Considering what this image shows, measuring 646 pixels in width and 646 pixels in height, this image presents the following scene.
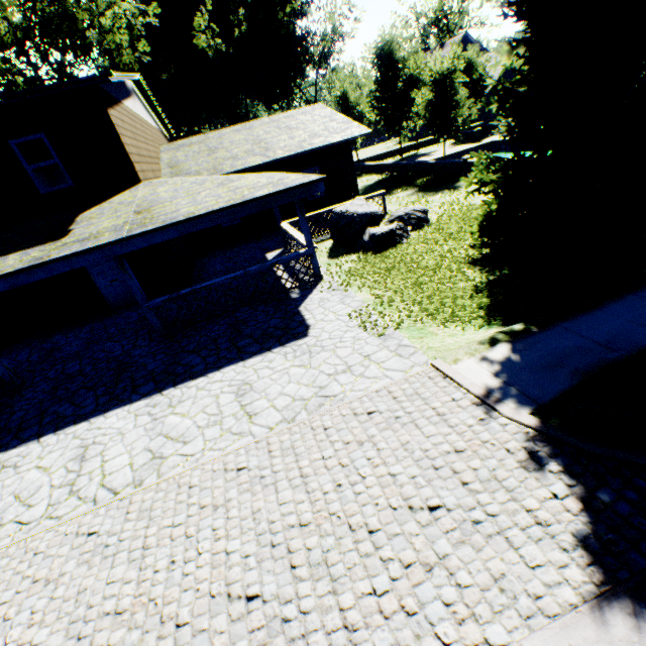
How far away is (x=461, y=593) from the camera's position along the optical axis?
2.94 m

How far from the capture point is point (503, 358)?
207 inches

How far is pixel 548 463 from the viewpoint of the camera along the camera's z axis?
3.72 metres

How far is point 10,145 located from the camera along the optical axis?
10.1 metres

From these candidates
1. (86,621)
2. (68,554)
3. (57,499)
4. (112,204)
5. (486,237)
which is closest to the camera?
(86,621)

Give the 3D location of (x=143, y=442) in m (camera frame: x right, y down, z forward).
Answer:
(-3.21, 2.14, 5.79)

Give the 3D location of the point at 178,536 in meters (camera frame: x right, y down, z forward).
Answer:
(-1.82, 2.69, 4.06)

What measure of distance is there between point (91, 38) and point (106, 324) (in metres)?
28.5

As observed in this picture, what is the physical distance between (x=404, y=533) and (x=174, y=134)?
32.8 m

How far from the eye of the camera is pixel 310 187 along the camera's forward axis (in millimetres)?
8484

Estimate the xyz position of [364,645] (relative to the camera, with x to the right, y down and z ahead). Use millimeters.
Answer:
(364, 2802, 2807)

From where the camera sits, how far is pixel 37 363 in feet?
33.1

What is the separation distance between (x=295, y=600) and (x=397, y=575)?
1033mm

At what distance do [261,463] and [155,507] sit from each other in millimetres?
1557

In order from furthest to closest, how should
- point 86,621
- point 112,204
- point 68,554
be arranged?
point 112,204 > point 68,554 > point 86,621

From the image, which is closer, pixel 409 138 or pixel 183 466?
pixel 183 466

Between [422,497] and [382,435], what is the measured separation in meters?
1.02

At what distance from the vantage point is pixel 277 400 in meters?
5.89

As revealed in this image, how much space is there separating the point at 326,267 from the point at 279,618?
9222 mm

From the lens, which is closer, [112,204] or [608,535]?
[608,535]

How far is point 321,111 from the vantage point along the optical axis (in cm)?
2006

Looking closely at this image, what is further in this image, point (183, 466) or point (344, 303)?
point (344, 303)

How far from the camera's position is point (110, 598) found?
3619mm
